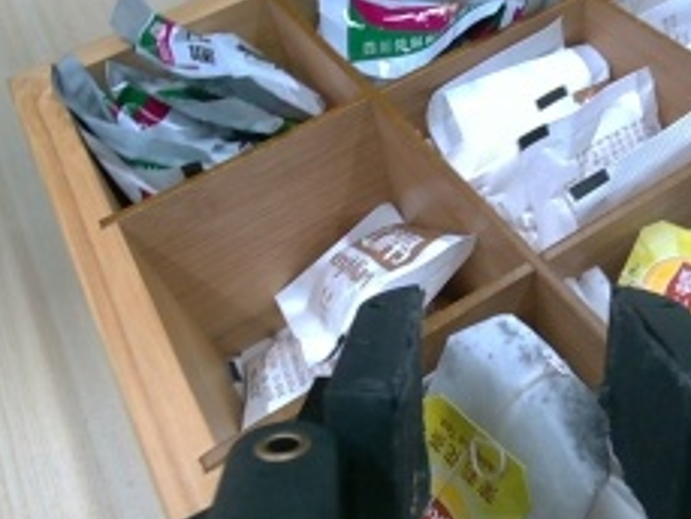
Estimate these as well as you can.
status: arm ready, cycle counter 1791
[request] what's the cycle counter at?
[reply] The cycle counter is at 1791.
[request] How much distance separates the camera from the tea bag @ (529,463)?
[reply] 9.9 centimetres
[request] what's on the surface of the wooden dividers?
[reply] Wood grain.
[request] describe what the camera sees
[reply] A dark gripper is over a divided wooden box holding assorted packets and sachets, including a pouch with a yellow tag.
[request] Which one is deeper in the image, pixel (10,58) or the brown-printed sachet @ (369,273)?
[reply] pixel (10,58)
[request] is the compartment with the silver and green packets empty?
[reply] No, it has packets in it.
